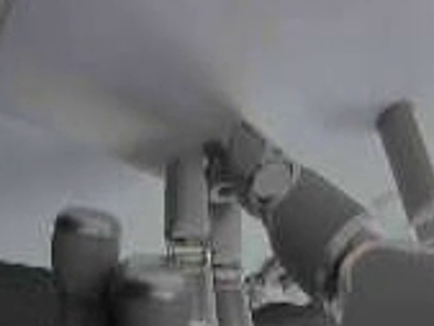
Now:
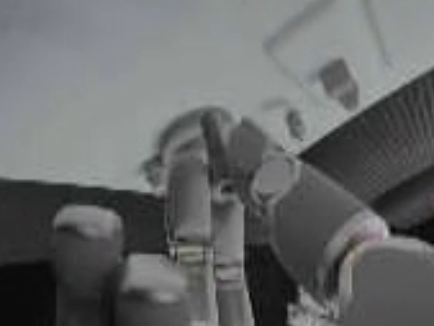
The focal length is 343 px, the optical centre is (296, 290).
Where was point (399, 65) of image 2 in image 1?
out of view
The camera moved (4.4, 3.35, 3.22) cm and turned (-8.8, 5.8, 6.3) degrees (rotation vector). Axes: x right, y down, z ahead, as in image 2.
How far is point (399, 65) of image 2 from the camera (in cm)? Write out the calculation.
Match in image 1: out of view, so can't triangulate
Depth ≈ 27.6 cm
